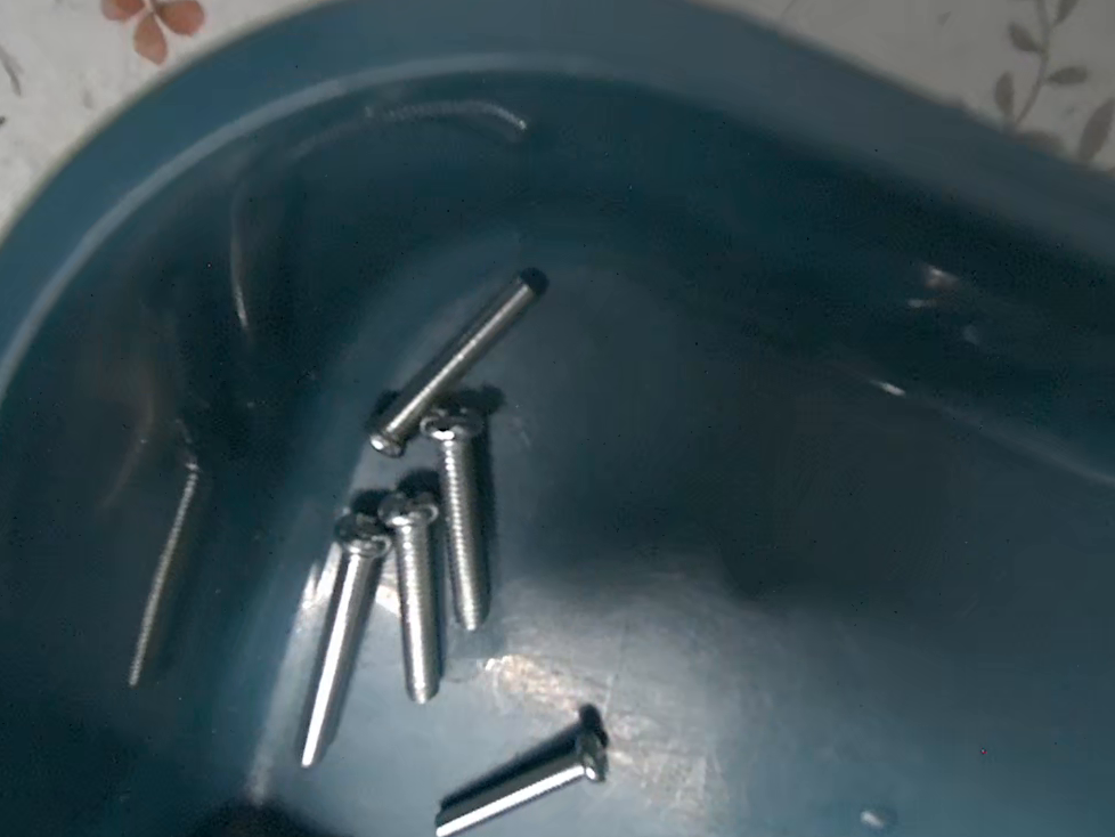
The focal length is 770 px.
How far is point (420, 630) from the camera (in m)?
0.13
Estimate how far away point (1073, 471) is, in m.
0.12
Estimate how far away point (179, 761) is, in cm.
12.6
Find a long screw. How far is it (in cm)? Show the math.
Location: (449, 425)
Edge pixels: (452, 407), (459, 621)
Span in the image = sqrt((459 - 452)^2 + (621 - 407)^2) = 214 px
Physical span ≈ 3.4 cm
Distance from the camera = focal length * physical span / span in the image = 770 * 3.4 / 214 = 12.2 cm
